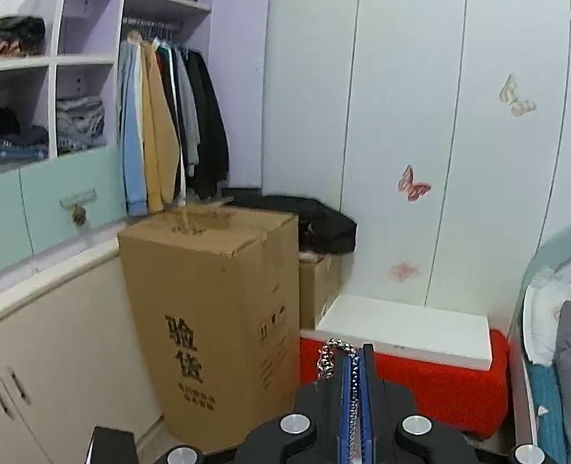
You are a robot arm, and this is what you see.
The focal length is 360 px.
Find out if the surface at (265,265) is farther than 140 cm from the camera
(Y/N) N
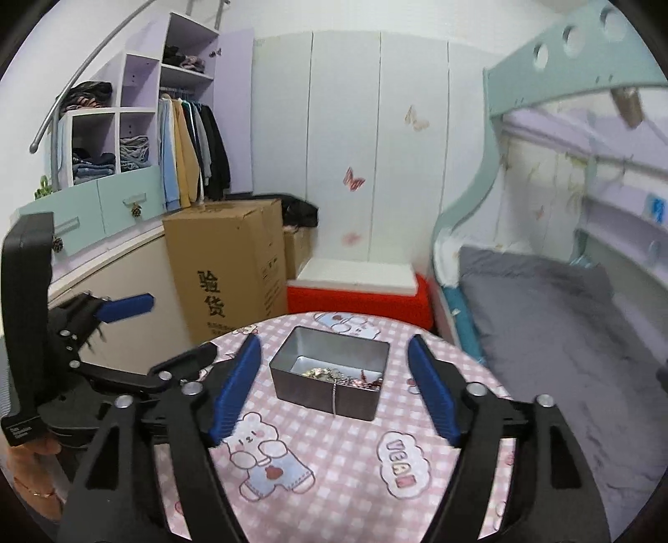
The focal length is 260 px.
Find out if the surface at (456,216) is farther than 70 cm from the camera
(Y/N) Y
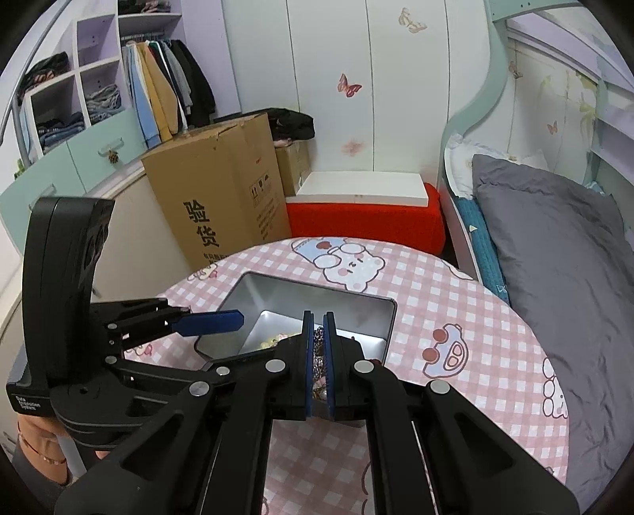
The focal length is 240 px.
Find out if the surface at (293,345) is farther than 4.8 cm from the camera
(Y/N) Y
